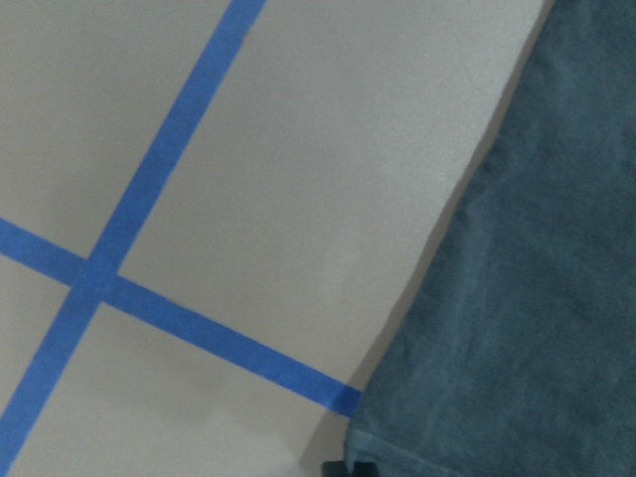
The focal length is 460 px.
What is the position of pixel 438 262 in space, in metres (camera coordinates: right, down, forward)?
(0.043, 0.008, 0.164)

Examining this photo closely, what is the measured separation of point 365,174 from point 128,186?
78mm

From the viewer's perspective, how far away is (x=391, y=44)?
0.530ft

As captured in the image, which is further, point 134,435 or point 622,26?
point 622,26

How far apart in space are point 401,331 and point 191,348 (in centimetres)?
7.2

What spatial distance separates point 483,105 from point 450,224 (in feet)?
0.147

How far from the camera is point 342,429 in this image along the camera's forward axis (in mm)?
160

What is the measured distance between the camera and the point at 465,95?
0.166 meters

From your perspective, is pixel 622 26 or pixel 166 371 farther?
pixel 622 26

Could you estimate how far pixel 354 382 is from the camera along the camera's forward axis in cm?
16.0

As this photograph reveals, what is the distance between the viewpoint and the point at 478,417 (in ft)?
0.546

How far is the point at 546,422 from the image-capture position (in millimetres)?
171

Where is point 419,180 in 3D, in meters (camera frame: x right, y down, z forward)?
(0.036, -0.022, 0.163)

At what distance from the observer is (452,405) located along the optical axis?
0.164 metres

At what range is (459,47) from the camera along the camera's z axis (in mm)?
165

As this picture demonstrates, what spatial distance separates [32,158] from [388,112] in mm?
117

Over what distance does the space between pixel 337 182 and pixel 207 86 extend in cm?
5.3

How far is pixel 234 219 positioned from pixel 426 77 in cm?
8.4

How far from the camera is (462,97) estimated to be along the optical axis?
0.166m

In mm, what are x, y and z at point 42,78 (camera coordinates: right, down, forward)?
(-87, -52, 145)

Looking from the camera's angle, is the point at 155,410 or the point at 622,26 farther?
the point at 622,26
